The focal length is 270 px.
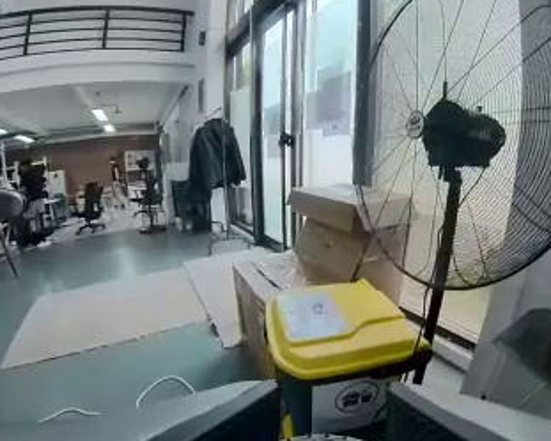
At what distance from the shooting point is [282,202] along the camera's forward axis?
100.72 inches

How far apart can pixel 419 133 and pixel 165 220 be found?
15.552 ft

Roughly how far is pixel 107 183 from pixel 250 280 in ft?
21.150

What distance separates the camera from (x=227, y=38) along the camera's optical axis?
3.366 metres

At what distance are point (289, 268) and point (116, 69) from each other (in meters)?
4.354

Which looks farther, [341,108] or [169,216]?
[169,216]

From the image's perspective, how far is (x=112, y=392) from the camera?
1040 millimetres

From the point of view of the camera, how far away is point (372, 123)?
146.9 centimetres

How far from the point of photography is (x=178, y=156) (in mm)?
4321

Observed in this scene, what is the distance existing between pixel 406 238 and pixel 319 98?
1326 millimetres

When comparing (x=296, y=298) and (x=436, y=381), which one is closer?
(x=296, y=298)

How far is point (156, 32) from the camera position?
3912 millimetres

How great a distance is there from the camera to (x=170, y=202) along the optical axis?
4.451 m

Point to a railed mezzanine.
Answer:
[34,34]

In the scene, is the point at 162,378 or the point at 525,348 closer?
the point at 525,348

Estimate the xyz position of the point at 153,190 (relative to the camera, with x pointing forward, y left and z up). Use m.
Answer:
(4.947, 2.265, 0.579)

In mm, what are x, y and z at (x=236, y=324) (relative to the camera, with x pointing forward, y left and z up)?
(1560, 250, -624)

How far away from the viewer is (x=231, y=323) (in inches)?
62.66
